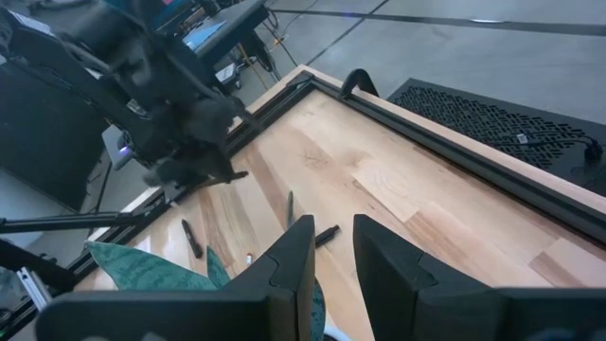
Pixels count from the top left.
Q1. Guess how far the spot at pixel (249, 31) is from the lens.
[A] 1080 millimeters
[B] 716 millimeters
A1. A

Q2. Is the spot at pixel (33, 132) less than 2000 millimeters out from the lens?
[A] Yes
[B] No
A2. B

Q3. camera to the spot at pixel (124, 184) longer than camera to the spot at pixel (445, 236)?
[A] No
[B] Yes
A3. B

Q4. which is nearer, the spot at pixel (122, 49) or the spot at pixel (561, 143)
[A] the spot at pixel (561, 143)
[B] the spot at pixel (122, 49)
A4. B

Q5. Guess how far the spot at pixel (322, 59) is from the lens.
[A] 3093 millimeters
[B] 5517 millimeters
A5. A

